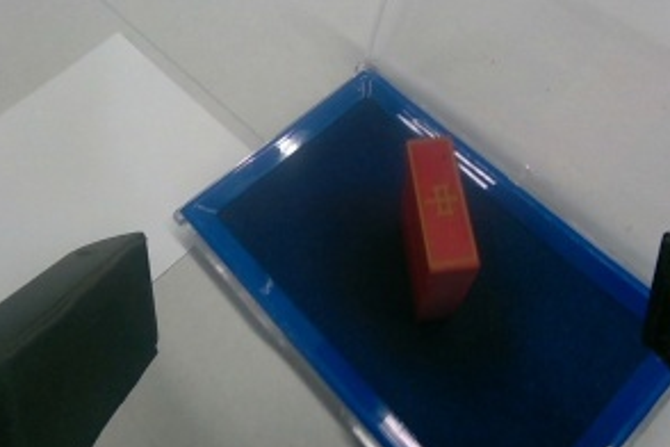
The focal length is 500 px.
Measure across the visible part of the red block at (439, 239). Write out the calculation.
True span ≈ 4.4 cm
Opposite edges: (425, 140), (451, 312)
Span in the image = √((451 - 425)² + (312 - 140)²) = 174 px
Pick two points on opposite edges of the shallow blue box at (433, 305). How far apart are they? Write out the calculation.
True span ≈ 8.0 cm
Opposite edges: (334, 391), (545, 210)
Span in the image = √((545 - 334)² + (391 - 210)²) = 278 px
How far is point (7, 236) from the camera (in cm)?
17.6
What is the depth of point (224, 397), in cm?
14.7
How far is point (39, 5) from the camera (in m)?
0.228
